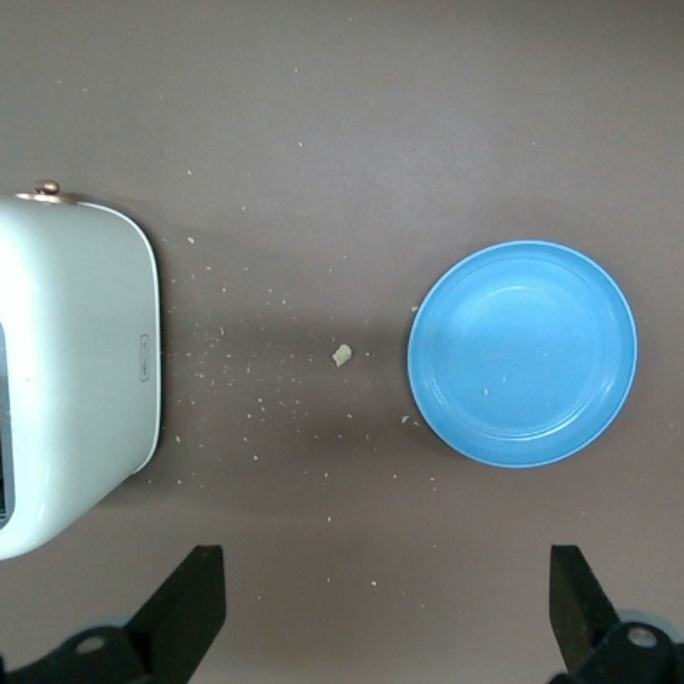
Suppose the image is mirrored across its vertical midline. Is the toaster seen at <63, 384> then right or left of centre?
right

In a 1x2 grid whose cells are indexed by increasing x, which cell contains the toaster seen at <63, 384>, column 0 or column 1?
column 0

